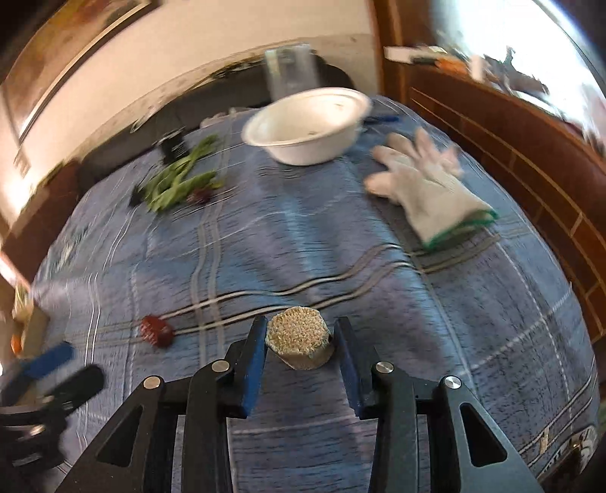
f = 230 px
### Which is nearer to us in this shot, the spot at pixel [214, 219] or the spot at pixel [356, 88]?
The spot at pixel [214, 219] is the nearer one.

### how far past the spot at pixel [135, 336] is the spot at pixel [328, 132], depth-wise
3.7 cm farther.

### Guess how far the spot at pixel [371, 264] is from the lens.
Somewhere near 14.3 cm.

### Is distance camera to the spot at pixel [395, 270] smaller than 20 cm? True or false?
true

